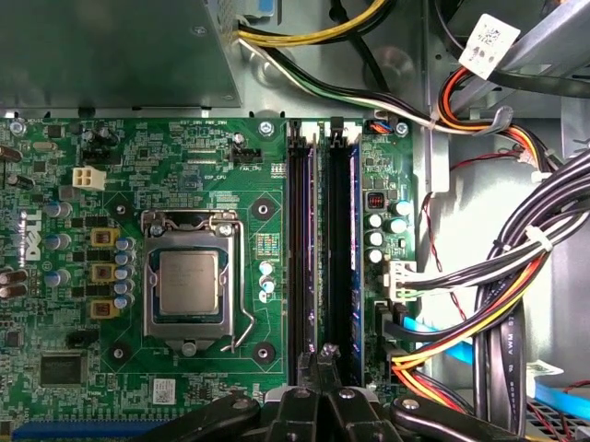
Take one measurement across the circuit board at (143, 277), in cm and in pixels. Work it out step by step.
Physical span ≈ 15.7 cm
Endpoints: (143, 120), (143, 419)
Span in pixels = 419 - 120 = 299 px
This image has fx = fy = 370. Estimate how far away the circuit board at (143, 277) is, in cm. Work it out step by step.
Distance from the camera = focal length × physical span / span in pixels = 370 × 15.7 / 299 = 19.4 cm
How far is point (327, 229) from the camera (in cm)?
18.9
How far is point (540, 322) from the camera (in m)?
0.210
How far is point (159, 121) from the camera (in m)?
0.195
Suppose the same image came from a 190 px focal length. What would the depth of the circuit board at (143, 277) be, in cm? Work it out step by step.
Distance from the camera = focal length × physical span / span in pixels = 190 × 15.7 / 299 = 10.0 cm
